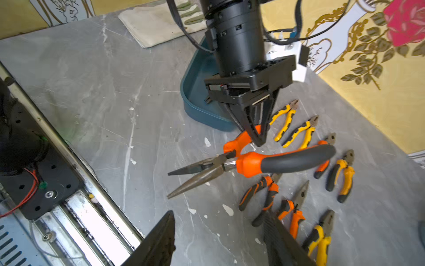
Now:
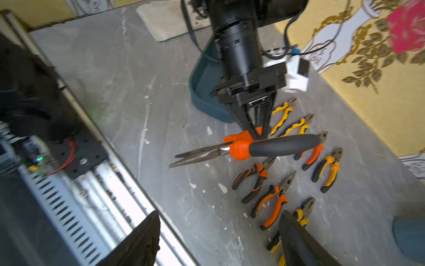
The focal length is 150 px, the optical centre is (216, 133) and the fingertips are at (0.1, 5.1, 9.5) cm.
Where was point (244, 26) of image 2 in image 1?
[248, 5]
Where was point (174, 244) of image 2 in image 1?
out of view
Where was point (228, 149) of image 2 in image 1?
[233, 164]
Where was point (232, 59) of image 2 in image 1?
[231, 50]
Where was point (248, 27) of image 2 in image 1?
[252, 6]
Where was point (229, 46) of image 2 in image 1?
[227, 33]
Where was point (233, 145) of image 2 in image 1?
[242, 161]
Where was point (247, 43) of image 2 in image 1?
[252, 29]
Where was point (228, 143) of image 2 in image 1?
[230, 154]
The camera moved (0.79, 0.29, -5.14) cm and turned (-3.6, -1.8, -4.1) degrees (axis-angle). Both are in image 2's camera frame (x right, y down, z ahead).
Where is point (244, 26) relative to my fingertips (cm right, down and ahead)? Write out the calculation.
Match in image 1: (248, 5)
Lens distortion: small
Without the rotation = (248, 5) rotated by (3.6, 1.8, 4.1) degrees = (265, -10)
Disparity in y = -10 − 26 = -36 px
Pixels from centre = -10 − 133 = -143 px
Depth = (focal length × move down − pixels from centre × move ahead) / disparity = (150 × 0.29 − (-143) × (-5.14)) / (-36) = (43.5 − 735.02) / (-36) = -691.52 / (-36) = 19.2 cm
Right of the camera ≈ 3.6 cm
Down from the camera ≈ -12.9 cm
Offset = (right, down, depth) − fingertips = (3.6, -12.9, 19.2) − (0.1, 5.1, 9.5) = (3.5, -18.0, 9.7) cm
Would the fingertips close on that exact spot? no
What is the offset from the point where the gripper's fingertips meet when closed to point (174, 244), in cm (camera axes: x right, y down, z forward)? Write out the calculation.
Match in image 1: out of view, so can't triangulate
Depth by eye ≈ 29.5 cm
Right of the camera ≈ -8.4 cm
Down from the camera ≈ 20.4 cm
Offset = (right, down, depth) − fingertips = (-8.4, 20.4, 29.5) − (0.1, 5.1, 9.5) = (-8.5, 15.3, 20.0) cm
Would the fingertips close on that exact spot? no
